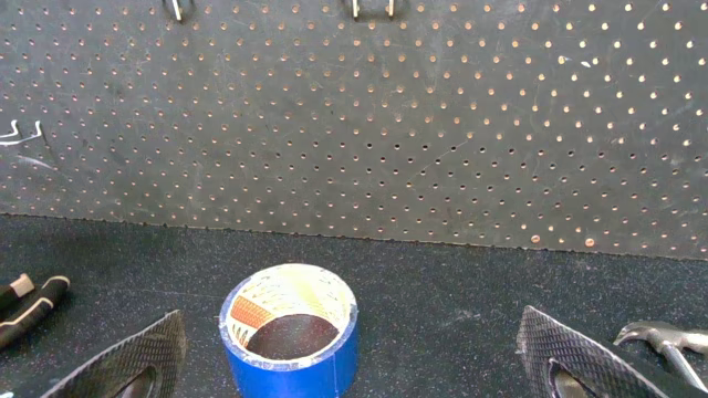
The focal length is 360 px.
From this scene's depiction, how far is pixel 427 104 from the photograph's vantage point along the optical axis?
31.3 cm

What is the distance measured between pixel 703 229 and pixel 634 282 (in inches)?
3.34

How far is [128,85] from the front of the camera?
1.127 feet

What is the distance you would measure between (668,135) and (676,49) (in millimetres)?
68

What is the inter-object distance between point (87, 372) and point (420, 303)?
0.266 m

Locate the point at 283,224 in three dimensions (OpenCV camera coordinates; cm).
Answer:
(-7.3, 2.4, 39.0)

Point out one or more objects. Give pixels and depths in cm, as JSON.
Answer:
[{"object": "blue tape roll", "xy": [290, 330], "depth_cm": 28.4}]

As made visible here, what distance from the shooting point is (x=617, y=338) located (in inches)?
10.49

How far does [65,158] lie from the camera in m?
0.390

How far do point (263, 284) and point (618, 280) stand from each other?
309 millimetres

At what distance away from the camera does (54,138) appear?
1.248ft

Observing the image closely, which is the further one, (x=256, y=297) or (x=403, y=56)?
(x=403, y=56)

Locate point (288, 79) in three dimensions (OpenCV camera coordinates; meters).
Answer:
(-0.056, -0.109, 0.319)

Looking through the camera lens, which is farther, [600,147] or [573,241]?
[573,241]

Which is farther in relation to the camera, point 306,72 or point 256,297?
point 306,72

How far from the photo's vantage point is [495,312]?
29.4 cm

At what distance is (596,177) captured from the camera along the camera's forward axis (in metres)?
0.321

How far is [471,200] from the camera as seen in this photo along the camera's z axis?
34.7cm
